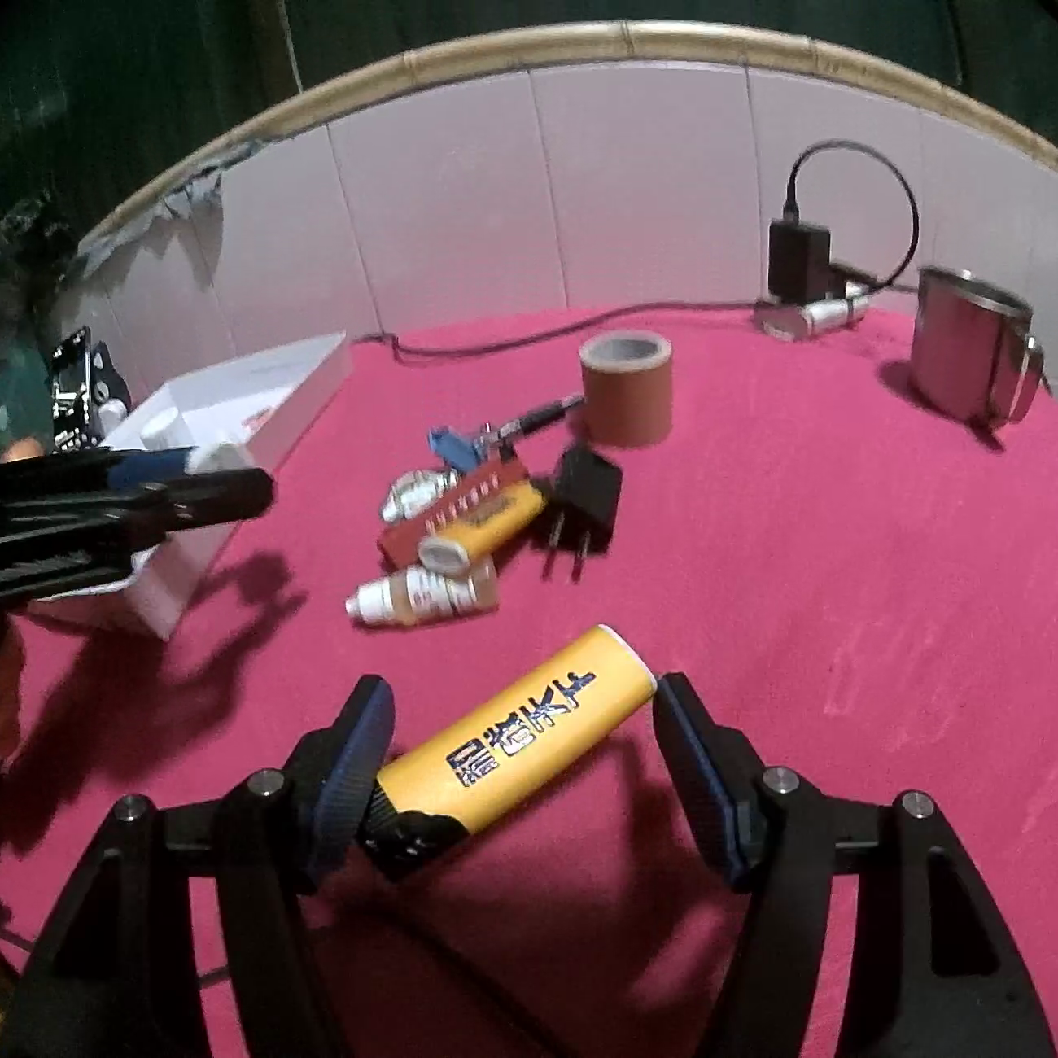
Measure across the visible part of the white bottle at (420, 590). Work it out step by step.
Real size ≈ 2.3 cm
Edges: (416, 565), (426, 623)
Size in the image = √((426 - 416)² + (623 - 565)²) = 59 px
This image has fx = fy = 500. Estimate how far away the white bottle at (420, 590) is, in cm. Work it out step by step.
Distance from the camera = focal length × real size / size in the image = 500 × 2.3 / 59 = 19.5 cm
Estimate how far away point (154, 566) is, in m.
0.20
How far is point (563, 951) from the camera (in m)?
0.10
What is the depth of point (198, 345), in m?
0.49
